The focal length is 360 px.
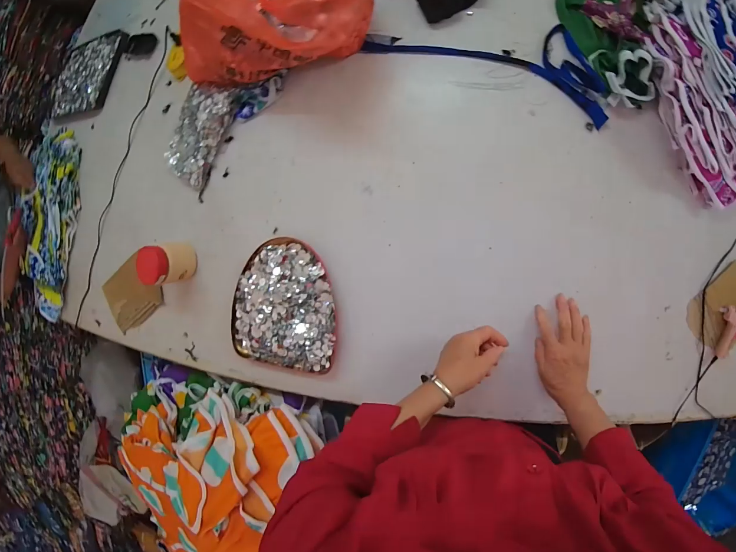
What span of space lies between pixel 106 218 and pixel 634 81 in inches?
41.89

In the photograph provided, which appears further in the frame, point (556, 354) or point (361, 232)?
point (361, 232)

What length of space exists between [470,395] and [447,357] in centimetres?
16.1

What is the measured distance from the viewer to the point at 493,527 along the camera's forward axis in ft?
0.588

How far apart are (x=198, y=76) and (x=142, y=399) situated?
2.263 feet

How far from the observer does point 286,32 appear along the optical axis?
1.307 feet

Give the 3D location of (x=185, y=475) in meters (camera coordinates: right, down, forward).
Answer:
(-0.309, 0.311, 0.465)

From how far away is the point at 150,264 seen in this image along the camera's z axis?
0.518 meters

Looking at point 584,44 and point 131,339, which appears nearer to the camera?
point 584,44

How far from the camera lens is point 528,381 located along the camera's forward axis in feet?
1.761

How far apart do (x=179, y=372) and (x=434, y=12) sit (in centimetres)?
88.1

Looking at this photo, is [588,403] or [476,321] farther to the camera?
[476,321]

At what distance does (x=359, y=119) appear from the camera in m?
0.536

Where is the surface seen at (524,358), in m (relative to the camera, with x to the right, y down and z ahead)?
(0.246, 0.133, 0.531)

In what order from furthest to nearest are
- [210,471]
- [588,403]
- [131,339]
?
[131,339], [210,471], [588,403]

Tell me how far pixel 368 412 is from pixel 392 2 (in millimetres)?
634

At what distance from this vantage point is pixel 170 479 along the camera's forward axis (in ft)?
1.580

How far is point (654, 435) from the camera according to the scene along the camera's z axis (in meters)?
0.668

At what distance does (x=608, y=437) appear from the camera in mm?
359

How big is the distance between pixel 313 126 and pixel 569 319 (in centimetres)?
50.5

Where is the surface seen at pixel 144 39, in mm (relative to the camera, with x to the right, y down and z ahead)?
(-561, -545, 600)

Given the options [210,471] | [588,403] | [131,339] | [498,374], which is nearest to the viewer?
[588,403]

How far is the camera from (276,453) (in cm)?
48.0
